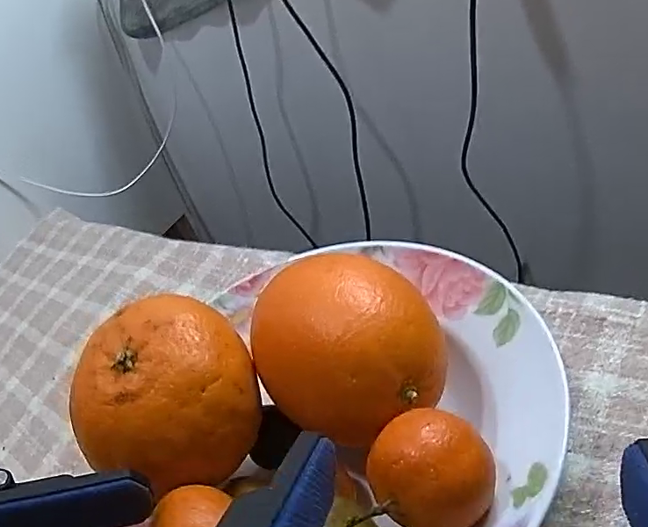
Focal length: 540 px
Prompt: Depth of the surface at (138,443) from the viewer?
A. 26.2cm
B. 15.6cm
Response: B. 15.6cm

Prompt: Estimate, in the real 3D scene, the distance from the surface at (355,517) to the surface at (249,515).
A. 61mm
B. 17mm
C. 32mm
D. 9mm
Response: A. 61mm

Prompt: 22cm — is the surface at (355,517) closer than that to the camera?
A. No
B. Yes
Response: B. Yes

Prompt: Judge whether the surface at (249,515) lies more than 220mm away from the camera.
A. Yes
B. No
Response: B. No

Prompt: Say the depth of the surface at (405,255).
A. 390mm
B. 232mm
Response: B. 232mm

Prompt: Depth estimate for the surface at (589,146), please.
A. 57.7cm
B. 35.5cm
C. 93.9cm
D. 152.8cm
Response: B. 35.5cm

